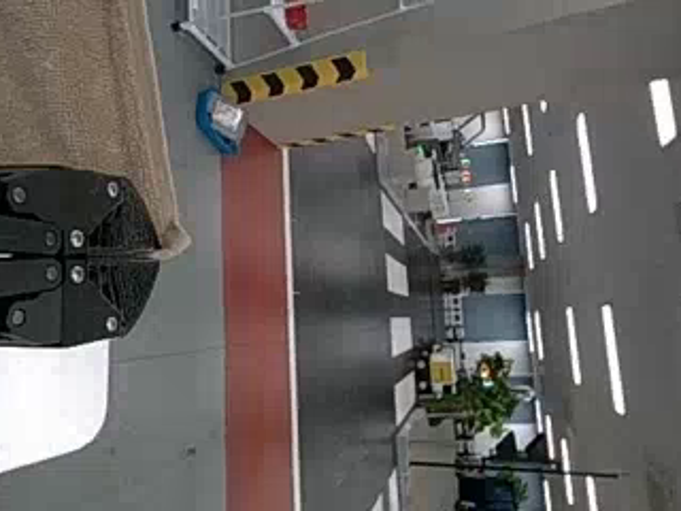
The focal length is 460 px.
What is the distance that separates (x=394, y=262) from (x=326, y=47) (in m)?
5.38

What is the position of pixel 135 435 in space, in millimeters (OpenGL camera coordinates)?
(-734, -643, -1603)

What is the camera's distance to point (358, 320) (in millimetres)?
4920

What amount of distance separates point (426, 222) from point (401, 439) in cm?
702.8

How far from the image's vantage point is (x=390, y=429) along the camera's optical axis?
19.819 feet

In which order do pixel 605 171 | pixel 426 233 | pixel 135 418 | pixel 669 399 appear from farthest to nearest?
pixel 426 233 → pixel 605 171 → pixel 669 399 → pixel 135 418

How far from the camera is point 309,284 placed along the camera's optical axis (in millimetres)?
3539

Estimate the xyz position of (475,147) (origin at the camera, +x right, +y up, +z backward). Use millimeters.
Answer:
(4067, 3253, -14202)

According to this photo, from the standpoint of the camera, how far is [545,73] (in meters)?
2.41

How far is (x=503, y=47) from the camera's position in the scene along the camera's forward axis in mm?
2160

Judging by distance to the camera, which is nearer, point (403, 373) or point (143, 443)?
point (143, 443)

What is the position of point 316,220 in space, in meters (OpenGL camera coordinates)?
(-0.207, 0.290, -3.826)

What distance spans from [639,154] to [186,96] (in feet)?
13.29

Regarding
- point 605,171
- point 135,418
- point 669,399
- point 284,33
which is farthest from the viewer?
point 605,171

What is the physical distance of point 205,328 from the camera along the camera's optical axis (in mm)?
2111

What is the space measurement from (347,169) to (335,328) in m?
1.83

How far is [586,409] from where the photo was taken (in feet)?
24.05

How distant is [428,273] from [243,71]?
33.455ft

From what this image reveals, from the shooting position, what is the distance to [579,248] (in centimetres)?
688.6

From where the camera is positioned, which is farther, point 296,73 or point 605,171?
point 605,171

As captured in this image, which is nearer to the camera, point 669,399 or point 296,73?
point 296,73

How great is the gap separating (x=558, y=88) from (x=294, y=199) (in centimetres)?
179.9

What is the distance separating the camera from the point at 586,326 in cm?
689.9
